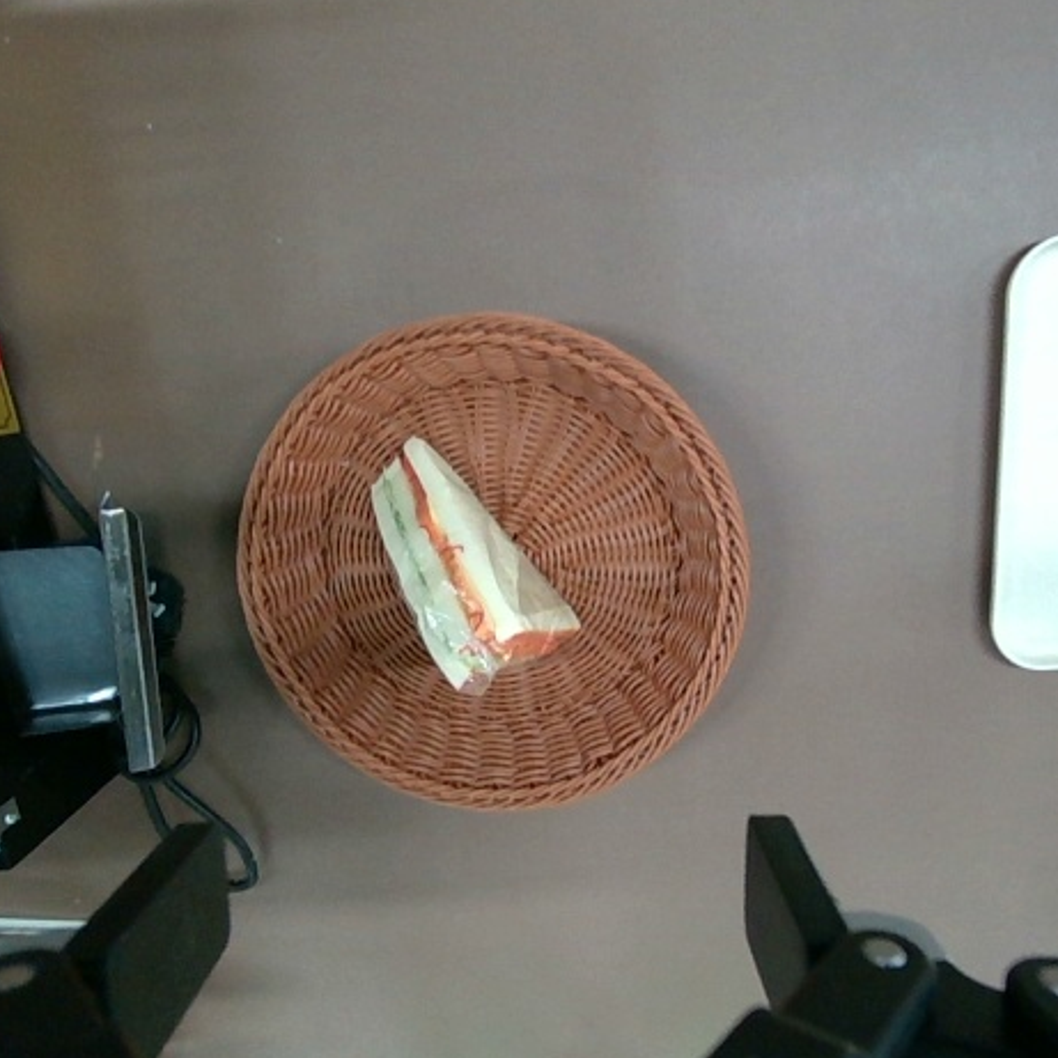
Query: how far away is the sandwich at (x=464, y=563) from the camera in this shot
Options: 23.9cm | 46.5cm | 90.6cm
Result: 46.5cm
Query: How wide must the gripper open to fit around the round reddish-brown wicker basket at (x=641, y=634)?
Options: 15.8cm | 53.8cm | 8.6cm | 29.2cm
Result: 29.2cm
Query: Find the depth of the round reddish-brown wicker basket at (x=641, y=634).
Options: 114.9cm | 56.1cm
Result: 56.1cm
